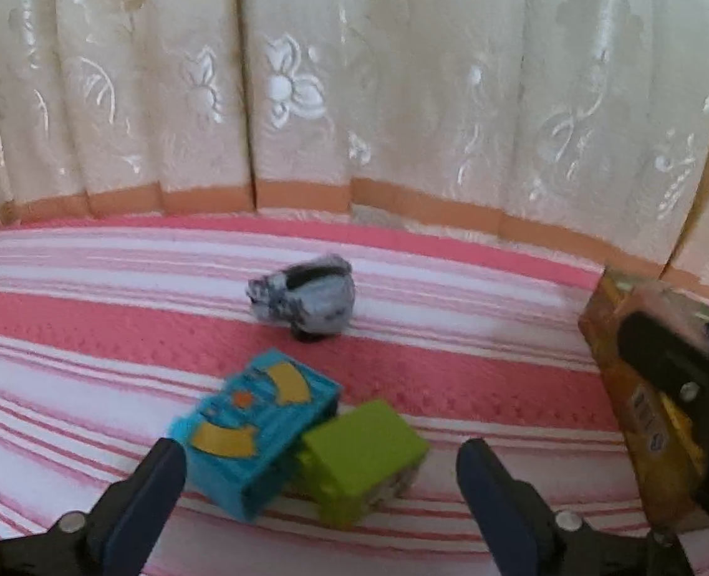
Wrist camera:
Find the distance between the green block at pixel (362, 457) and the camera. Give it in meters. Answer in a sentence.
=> The green block at pixel (362, 457) sits 0.125 m from the camera.
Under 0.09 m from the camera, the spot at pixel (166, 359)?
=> no
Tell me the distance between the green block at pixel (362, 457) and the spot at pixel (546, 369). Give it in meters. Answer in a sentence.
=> The green block at pixel (362, 457) and the spot at pixel (546, 369) sit about 0.161 m from each other.
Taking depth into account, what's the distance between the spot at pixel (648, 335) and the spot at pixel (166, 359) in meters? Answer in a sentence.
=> A string stretched from the spot at pixel (648, 335) to the spot at pixel (166, 359) would measure 0.224 m.
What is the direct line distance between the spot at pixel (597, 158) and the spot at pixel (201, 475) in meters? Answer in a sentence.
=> The 3D distance between the spot at pixel (597, 158) and the spot at pixel (201, 475) comes to 0.424 m.
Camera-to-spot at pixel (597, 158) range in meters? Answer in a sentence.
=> In camera coordinates, the spot at pixel (597, 158) has a depth of 0.321 m.
